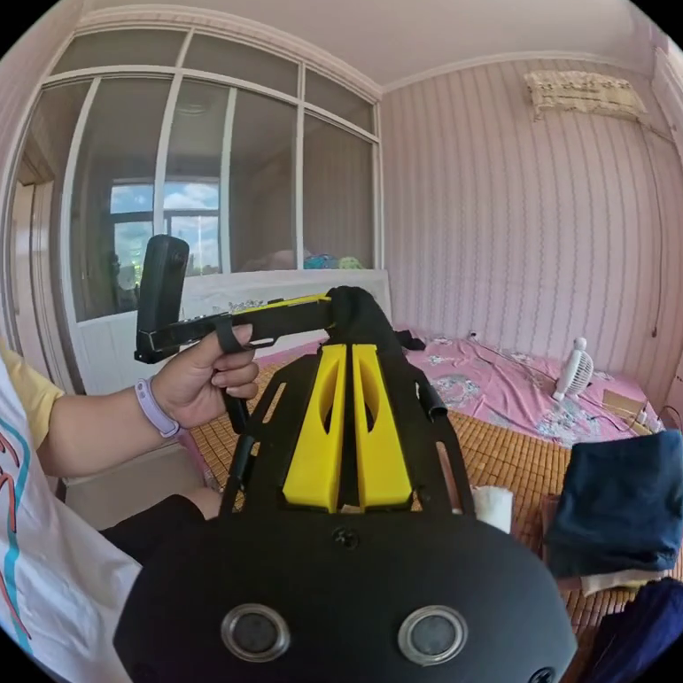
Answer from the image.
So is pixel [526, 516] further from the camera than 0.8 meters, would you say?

No.

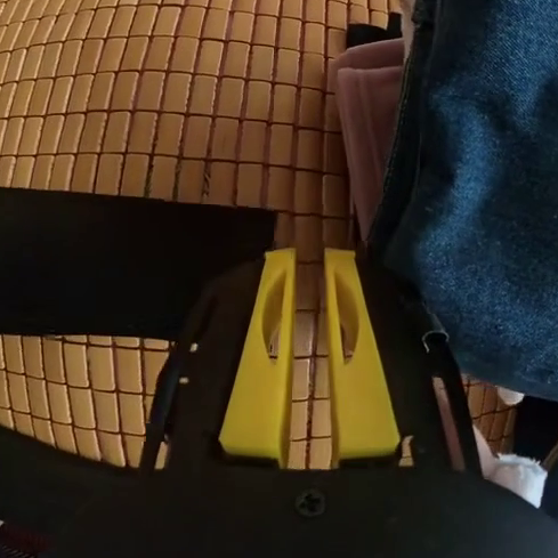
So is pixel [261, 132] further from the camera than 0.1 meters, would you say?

Yes.

